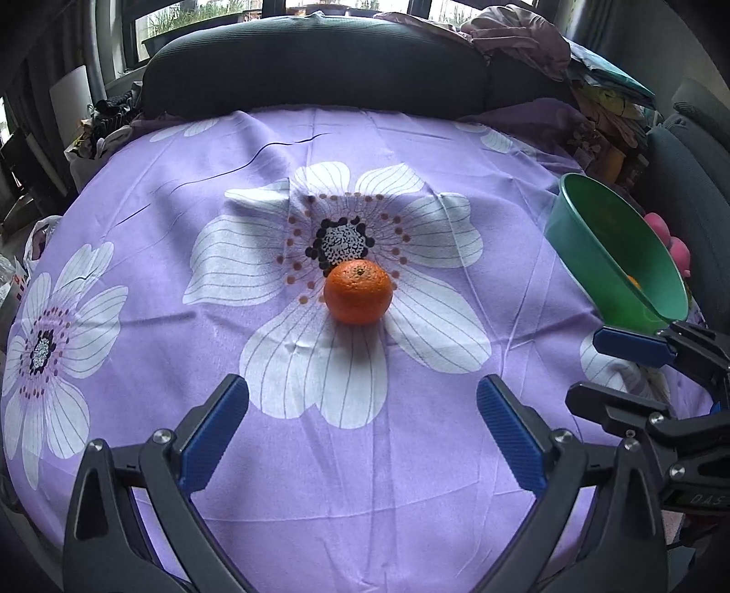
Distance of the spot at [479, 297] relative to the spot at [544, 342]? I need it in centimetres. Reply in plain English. Just about 6.2 cm.
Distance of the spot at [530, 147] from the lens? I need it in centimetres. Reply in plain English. Roughly 40.2 cm from the viewpoint.
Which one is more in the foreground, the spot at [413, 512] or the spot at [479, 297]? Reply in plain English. Pretty sure it's the spot at [413, 512].
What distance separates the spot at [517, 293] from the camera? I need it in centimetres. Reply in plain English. It's 19.3 cm away.
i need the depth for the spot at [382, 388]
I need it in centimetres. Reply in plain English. Close to 16.0 cm.
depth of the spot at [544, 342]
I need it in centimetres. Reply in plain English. Its depth is about 17.6 cm.
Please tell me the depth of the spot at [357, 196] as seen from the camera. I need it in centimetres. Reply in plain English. Close to 21.5 cm.
